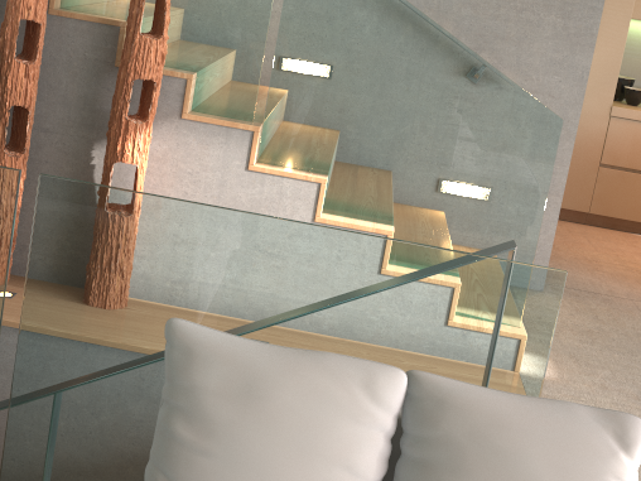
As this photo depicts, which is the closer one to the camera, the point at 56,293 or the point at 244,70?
the point at 56,293

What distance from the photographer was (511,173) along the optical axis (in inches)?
191

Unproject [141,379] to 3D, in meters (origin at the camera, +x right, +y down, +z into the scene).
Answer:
(-0.46, 0.35, 2.89)

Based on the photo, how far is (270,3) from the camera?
473 centimetres

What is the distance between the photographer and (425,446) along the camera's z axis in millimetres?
2191

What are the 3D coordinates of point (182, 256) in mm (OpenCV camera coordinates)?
(-348, 41, 2808)

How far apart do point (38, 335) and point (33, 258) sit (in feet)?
0.67

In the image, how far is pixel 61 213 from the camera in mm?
2800

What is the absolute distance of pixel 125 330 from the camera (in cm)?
286

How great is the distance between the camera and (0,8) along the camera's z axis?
4.71 meters

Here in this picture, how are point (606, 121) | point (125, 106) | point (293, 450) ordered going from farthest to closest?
point (606, 121) > point (125, 106) > point (293, 450)

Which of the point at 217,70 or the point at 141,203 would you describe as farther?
the point at 217,70

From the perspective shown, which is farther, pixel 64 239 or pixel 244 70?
pixel 244 70

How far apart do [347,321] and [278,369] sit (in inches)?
26.3

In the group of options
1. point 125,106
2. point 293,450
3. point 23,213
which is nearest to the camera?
point 293,450

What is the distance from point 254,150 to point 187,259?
80.1 inches

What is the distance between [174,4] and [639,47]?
16.2 ft

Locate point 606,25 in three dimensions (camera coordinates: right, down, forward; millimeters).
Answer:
(2038, -1531, 7945)

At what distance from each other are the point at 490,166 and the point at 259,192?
1005 millimetres

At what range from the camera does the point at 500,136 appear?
15.8ft

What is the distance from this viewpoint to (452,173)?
4.86 m

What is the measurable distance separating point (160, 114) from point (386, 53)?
3.31 ft

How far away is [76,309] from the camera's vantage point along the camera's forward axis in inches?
113
